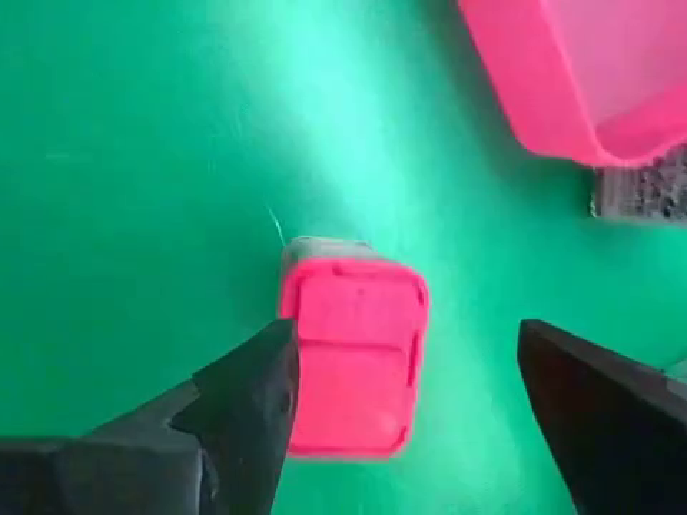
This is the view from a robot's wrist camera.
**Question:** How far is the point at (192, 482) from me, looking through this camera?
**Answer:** 5.8 cm

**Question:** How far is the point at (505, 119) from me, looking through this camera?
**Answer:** 21.9 cm

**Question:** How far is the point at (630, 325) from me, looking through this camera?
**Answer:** 24.2 cm

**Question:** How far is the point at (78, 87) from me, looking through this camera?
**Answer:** 19.6 cm

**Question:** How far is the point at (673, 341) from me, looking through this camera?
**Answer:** 24.6 cm

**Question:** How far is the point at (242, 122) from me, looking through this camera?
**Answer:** 20.5 cm

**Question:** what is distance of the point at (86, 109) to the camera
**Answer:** 19.7 cm

